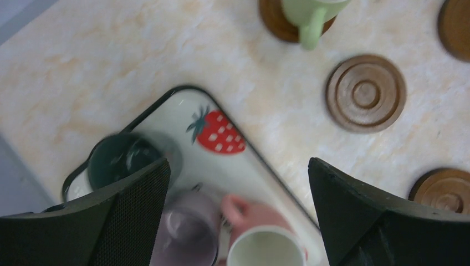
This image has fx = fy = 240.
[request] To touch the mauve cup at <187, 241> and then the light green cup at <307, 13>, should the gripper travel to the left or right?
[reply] right
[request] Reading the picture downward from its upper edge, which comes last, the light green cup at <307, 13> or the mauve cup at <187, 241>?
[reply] the mauve cup
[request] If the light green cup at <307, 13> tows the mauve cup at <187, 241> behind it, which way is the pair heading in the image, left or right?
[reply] right
